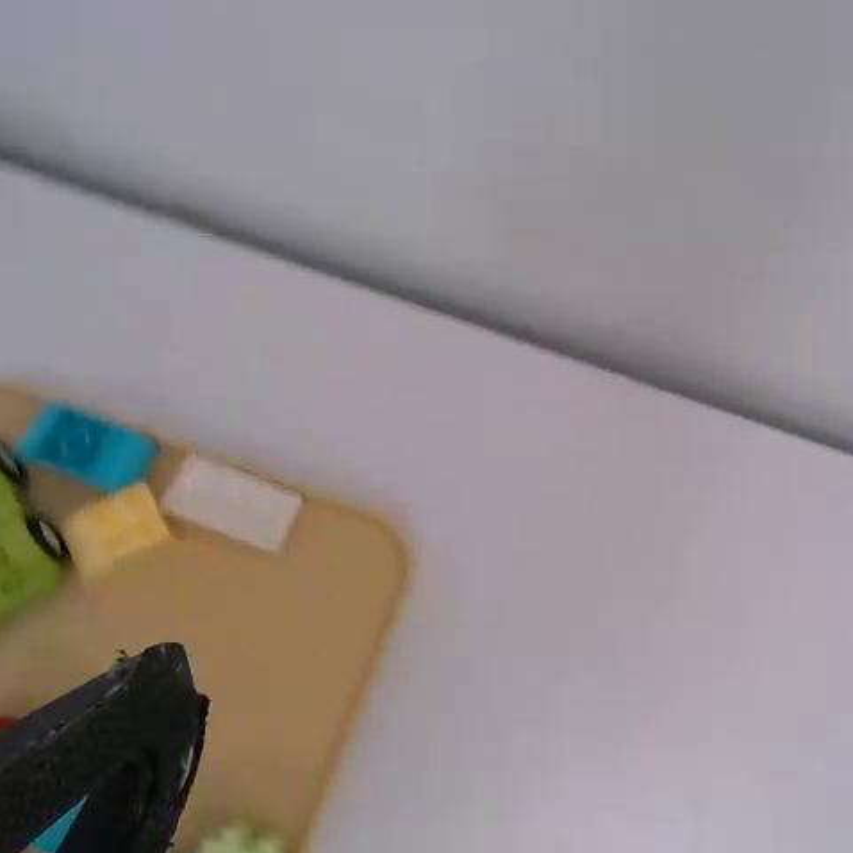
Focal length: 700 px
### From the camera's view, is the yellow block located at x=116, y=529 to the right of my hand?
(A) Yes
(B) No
B

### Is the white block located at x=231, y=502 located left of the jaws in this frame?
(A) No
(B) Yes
B

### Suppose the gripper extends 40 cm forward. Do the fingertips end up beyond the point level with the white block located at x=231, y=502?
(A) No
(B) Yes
B

